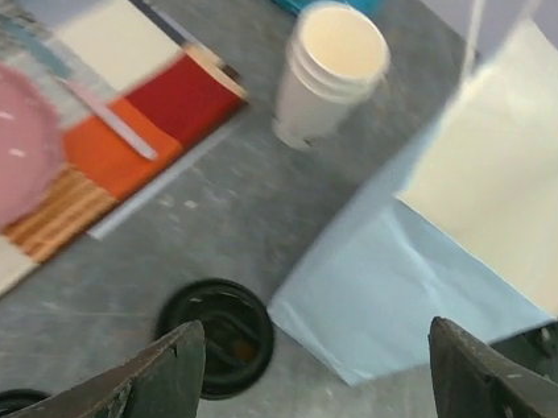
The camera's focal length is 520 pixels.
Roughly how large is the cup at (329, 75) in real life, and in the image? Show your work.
True span ~ 15.6 cm
Edge pixels: (298, 148), (357, 11)
Apparent span = sqrt((357 - 298)**2 + (148 - 11)**2) = 149 px
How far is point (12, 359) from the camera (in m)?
0.42
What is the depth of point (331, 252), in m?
0.37
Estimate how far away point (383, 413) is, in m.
0.52
